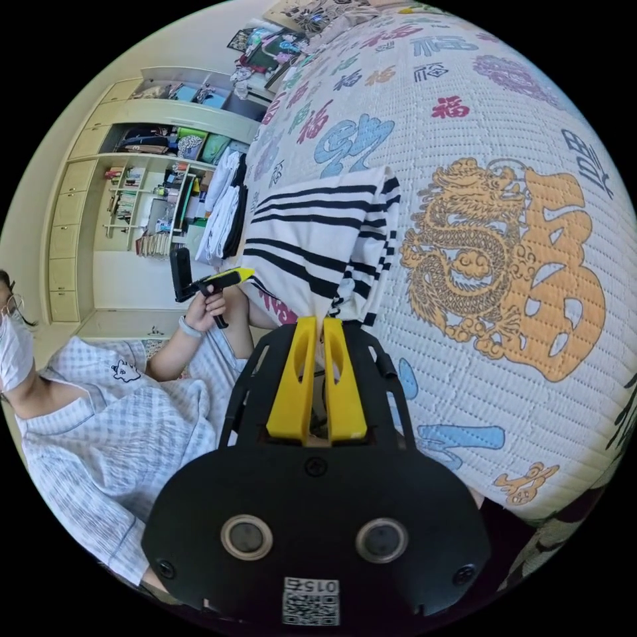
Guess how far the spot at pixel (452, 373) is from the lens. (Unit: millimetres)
147 mm
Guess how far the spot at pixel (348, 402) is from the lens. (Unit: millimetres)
69 mm
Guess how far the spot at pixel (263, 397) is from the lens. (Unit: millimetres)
70 mm
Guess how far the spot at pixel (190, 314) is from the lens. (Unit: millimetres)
406 mm
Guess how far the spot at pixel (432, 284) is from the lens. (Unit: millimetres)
167 mm
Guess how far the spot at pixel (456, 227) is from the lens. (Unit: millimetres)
142 mm
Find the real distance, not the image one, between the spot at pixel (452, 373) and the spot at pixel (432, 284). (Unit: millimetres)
89 mm
